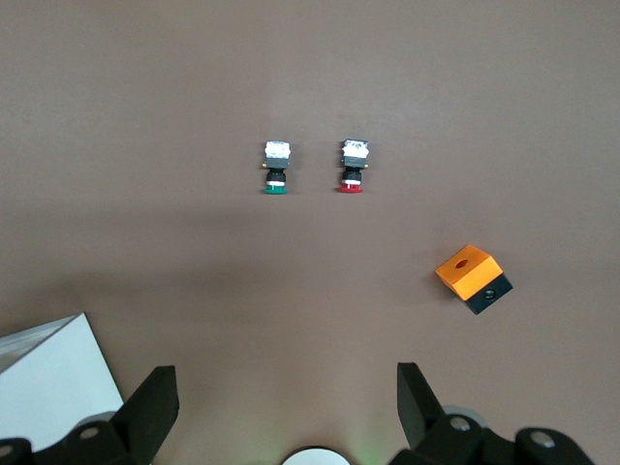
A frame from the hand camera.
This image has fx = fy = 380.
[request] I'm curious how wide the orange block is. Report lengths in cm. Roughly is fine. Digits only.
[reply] 7
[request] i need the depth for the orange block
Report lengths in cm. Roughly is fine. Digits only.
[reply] 55
